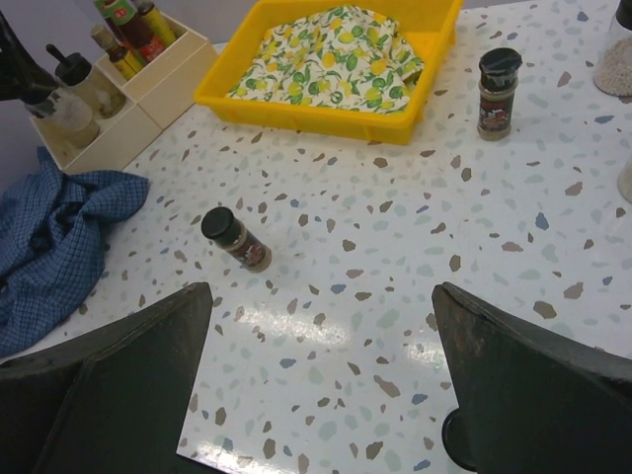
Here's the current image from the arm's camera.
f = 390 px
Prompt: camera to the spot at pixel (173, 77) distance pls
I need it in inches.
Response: 26.2 inches

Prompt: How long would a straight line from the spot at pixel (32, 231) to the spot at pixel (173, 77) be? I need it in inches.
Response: 13.1 inches

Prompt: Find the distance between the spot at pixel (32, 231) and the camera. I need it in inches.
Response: 22.4 inches

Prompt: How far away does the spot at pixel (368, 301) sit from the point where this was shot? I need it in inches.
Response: 17.5 inches

